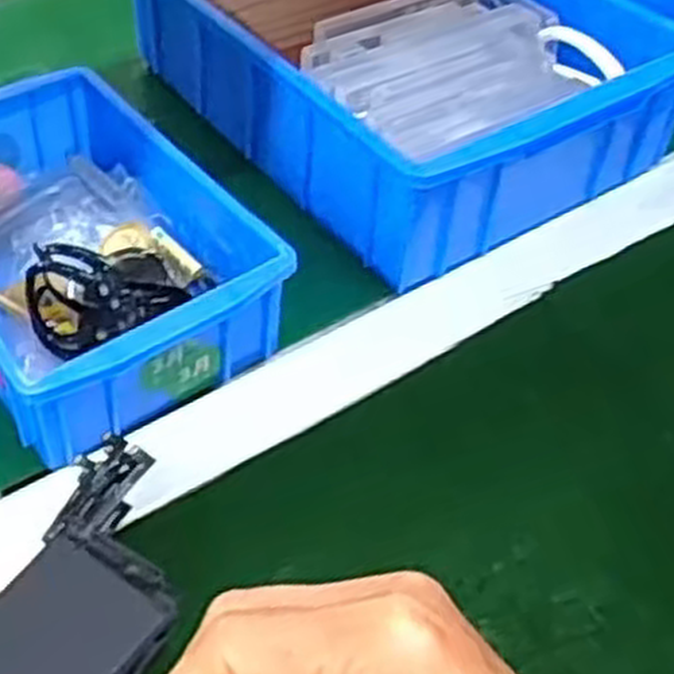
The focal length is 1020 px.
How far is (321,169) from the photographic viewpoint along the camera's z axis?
0.526 m

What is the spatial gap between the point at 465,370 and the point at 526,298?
0.055 meters

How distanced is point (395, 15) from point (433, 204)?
0.429 ft

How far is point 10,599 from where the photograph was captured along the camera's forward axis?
347 mm

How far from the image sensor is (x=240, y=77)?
0.556 metres

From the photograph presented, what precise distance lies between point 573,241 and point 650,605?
203 mm

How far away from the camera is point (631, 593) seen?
413mm

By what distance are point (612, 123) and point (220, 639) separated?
379 millimetres

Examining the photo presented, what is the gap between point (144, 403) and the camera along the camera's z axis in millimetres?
439

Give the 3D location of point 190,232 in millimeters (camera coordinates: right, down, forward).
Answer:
(-75, -54, 510)

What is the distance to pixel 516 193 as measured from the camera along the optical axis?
520 mm

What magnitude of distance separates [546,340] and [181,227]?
0.188 m

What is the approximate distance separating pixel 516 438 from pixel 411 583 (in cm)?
22.2

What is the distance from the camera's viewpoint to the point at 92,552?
0.356 m

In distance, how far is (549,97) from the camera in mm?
527

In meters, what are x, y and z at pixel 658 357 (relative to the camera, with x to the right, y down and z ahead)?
(0.149, 0.008, 0.502)

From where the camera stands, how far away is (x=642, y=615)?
40.7 cm

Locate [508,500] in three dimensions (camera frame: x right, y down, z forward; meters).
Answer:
(0.070, 0.066, 0.442)
